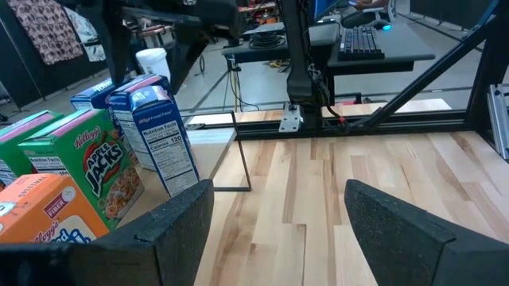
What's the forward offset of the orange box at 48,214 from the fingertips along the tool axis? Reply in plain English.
The forward offset of the orange box at 48,214 from the gripper's fingertips along the tool axis is 1.3 inches.
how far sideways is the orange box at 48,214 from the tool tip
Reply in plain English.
The TCP must translate sideways to align with the orange box at 48,214, by 5.3 inches to the left.
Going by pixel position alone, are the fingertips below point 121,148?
Yes.
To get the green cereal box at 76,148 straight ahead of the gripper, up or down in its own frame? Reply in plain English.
In the gripper's own frame, the vertical direction toward the green cereal box at 76,148 is down.
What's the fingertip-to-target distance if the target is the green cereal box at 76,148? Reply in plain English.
The distance from the fingertips to the green cereal box at 76,148 is 9.3 inches.
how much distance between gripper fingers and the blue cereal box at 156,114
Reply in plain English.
Right now, the blue cereal box at 156,114 is 7.7 inches from the gripper tips.
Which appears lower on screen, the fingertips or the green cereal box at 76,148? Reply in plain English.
In the camera image, the fingertips appear lower than the green cereal box at 76,148.
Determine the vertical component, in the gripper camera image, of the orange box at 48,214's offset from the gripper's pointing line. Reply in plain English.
Relative to where the jaws point in the wrist view, the orange box at 48,214 is 1.4 inches down.
